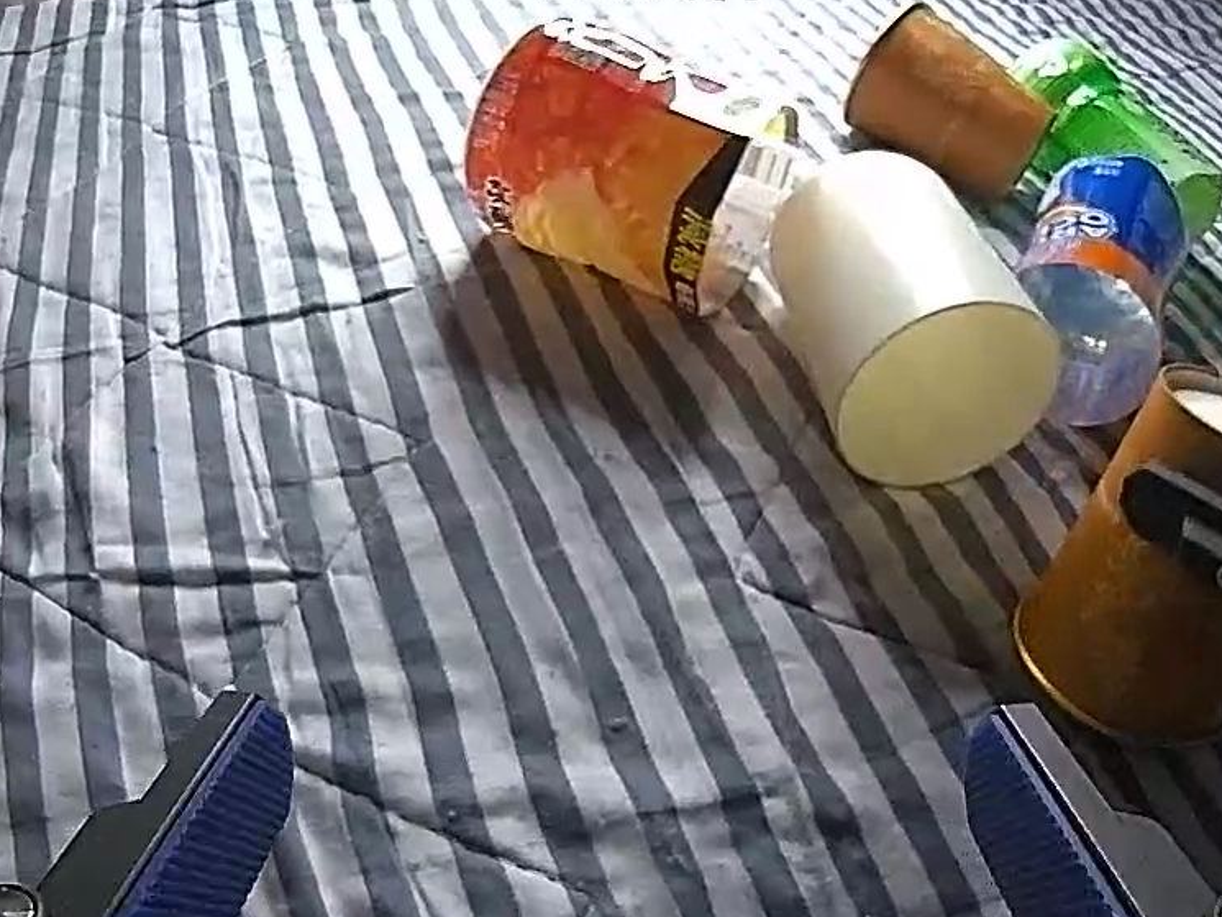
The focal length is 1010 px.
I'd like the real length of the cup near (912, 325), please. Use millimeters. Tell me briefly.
My estimate is 111 millimeters.
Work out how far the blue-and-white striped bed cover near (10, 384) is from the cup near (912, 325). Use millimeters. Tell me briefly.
Somewhere around 288 millimeters.
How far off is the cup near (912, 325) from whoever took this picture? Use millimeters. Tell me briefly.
The cup near (912, 325) sits about 272 millimeters away.
